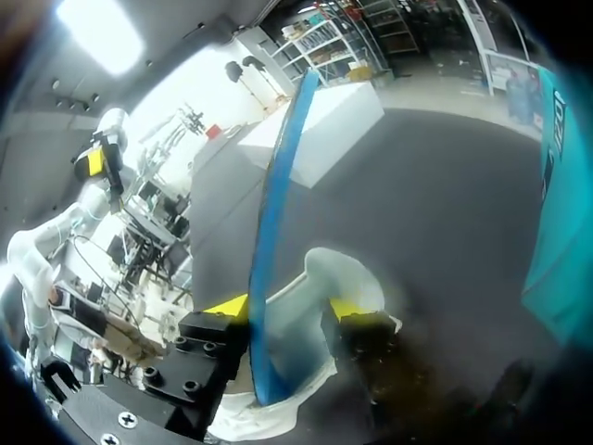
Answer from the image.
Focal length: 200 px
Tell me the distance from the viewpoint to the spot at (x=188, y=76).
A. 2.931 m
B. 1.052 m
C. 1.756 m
A
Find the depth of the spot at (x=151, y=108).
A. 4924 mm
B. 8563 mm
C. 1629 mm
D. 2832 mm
D
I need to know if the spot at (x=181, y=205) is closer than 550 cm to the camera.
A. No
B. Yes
B
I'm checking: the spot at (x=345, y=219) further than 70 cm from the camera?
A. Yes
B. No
B
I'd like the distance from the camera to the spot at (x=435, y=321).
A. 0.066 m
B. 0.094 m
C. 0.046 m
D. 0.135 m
D
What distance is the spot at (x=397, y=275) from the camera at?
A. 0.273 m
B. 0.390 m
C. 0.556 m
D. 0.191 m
D
